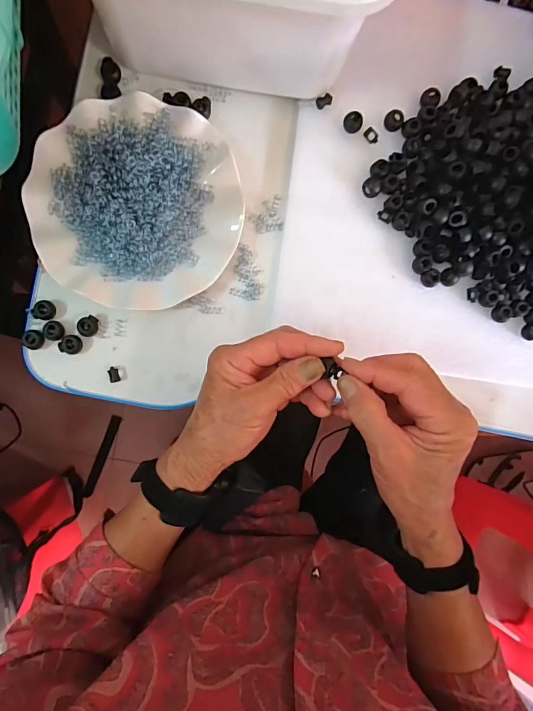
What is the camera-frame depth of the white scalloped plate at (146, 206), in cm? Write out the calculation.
Edges: (21, 198), (244, 199)
Real size across the view ≈ 19.6 cm
Apparent size = √((244 − 21)² + (199 − 198)²) = 223 px
Focal length ≈ 390 px
Distance from the camera = focal length × real size ÷ apparent size = 390 × 19.6 ÷ 223 = 34.3 cm
